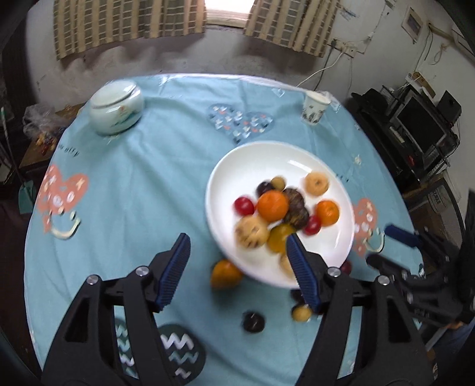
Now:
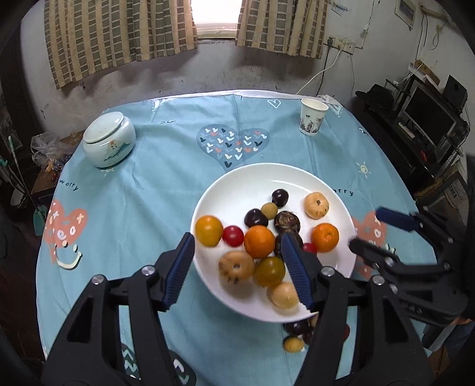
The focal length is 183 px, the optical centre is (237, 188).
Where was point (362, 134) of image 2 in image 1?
[357, 131]
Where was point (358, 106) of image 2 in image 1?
[352, 106]
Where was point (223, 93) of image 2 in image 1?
[230, 77]
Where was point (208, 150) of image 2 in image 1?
[217, 127]
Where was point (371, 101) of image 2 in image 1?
[365, 104]
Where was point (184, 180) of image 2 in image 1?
[194, 151]
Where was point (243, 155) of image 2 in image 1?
[250, 134]
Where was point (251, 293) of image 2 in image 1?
[262, 260]
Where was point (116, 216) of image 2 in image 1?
[121, 181]
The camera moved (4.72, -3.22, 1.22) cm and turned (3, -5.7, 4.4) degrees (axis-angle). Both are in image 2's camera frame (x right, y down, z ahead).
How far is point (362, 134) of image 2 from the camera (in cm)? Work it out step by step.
In image 1: (357, 131)
Lens distortion: too large to triangulate
Depth by eye ≈ 44.5 cm
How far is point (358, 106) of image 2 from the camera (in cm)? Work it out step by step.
In image 1: (352, 106)
Lens distortion: too large to triangulate
Depth by eye ≈ 101.9 cm
